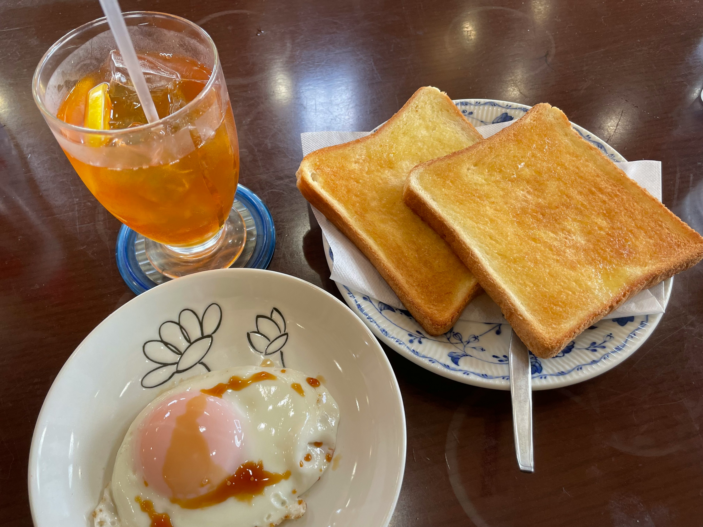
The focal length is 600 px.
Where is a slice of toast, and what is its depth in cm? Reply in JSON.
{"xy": [384, 211], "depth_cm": 37.3}
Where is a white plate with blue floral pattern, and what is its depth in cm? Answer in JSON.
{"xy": [491, 341], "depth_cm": 32.8}
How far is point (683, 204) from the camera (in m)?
0.395
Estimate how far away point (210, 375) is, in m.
0.293
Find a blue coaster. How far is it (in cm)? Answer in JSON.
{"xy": [248, 256], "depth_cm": 36.3}
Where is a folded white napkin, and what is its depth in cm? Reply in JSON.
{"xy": [480, 306], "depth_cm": 34.7}
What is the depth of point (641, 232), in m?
0.361
